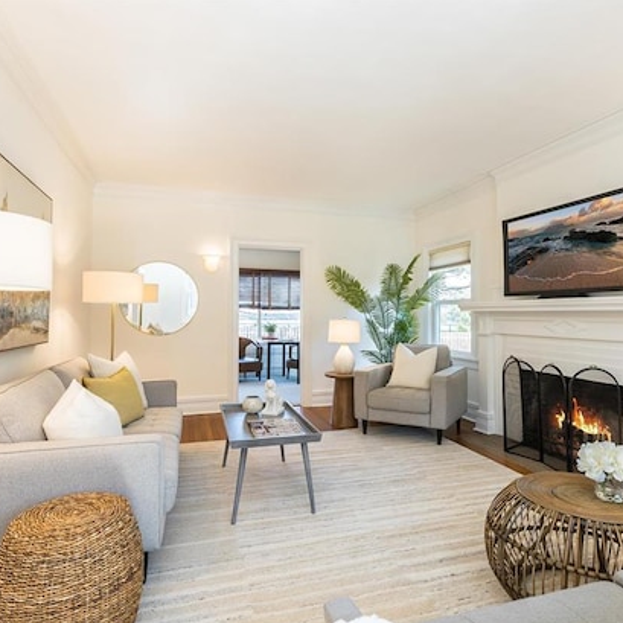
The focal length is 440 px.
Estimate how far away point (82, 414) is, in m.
2.12
